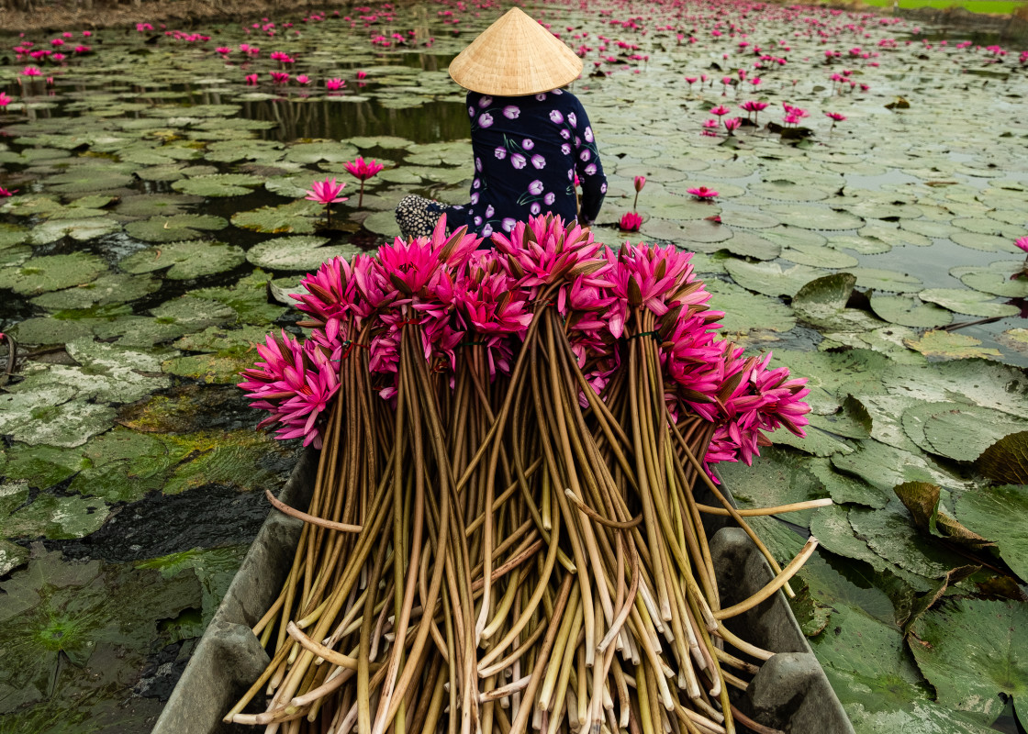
What depth does the camera see the woman @ (519,134) at? Answer in a sentence. -> Along the camera's viewing axis, the woman @ (519,134) is 2.21 m out.
What is the true length of the conical straw hat @ (515,59), not its size in pixels? Answer in a sentence. -> Judging from the image, the conical straw hat @ (515,59) is about 0.37 m long.
Is the breadth of the woman @ (519,134) smaller than 0.18 m? Answer yes or no. -> no
distance camera the conical straw hat @ (515,59)
Answer in a sentence. -> The range from the camera to the conical straw hat @ (515,59) is 2.03 m.
